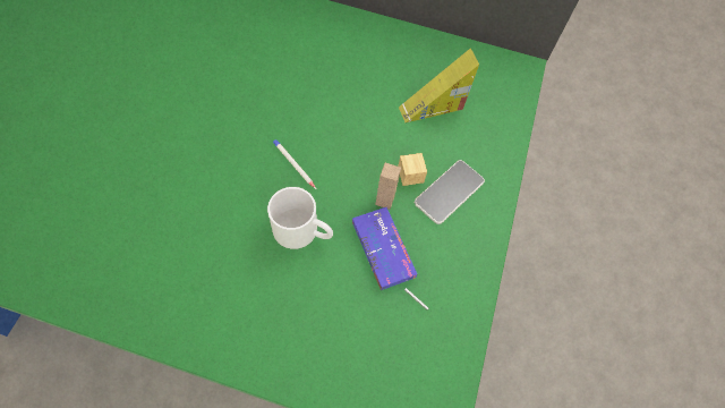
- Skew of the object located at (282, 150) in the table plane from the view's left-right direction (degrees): 51°
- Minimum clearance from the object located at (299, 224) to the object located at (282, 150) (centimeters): 5 cm
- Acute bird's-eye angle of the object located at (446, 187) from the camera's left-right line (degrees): 45°
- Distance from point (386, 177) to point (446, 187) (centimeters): 17 cm
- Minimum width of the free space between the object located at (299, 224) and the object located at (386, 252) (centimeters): 5 cm
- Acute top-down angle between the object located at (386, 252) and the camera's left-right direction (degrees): 68°
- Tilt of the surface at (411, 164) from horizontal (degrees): 0°
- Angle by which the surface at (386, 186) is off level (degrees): 90°
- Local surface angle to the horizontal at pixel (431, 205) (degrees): 1°
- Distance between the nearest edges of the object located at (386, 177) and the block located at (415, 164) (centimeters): 3 cm
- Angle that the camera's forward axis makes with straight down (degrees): 27°
